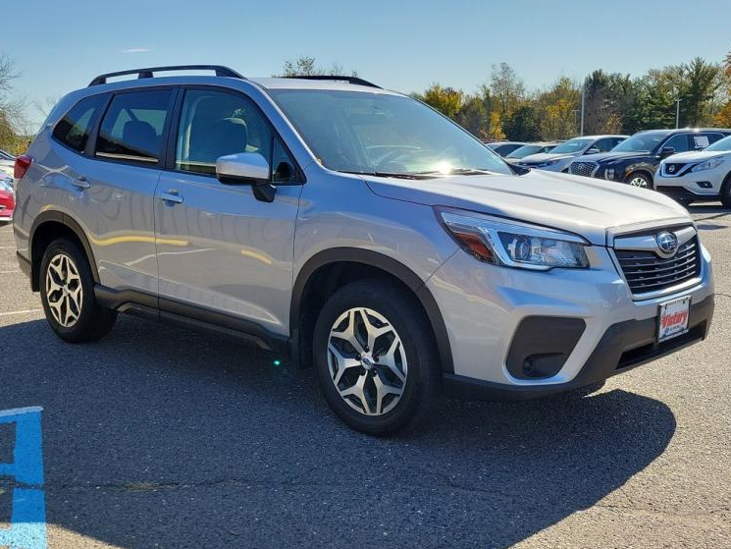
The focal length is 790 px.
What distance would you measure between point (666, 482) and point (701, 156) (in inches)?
515

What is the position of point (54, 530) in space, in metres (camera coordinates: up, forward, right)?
(-0.98, 3.04, -1.19)

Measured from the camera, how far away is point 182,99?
4861 millimetres

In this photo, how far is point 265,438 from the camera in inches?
156

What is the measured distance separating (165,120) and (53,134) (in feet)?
4.40

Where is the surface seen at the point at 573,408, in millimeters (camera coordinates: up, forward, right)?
(-730, 4342, 1138)

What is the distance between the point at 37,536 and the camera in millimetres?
2992

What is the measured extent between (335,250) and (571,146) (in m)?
19.2

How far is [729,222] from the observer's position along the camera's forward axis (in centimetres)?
1305

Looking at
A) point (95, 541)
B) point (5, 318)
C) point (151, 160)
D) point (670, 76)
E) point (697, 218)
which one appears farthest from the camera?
point (670, 76)

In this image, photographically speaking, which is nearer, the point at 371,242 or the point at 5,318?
the point at 371,242

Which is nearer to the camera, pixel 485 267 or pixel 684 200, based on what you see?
pixel 485 267

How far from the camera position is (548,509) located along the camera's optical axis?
3.19 metres

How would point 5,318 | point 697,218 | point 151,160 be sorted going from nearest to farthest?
point 151,160 < point 5,318 < point 697,218

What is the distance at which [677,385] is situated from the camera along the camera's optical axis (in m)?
4.69

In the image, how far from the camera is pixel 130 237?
4.99m

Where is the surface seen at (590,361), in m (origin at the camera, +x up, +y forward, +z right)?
(-0.37, 3.41, 0.96)

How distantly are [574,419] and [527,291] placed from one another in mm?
1164

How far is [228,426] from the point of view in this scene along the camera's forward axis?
13.5ft

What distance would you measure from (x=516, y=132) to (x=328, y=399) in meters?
71.9

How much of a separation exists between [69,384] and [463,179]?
2692 mm

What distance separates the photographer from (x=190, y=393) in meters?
4.67

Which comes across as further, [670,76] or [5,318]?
[670,76]
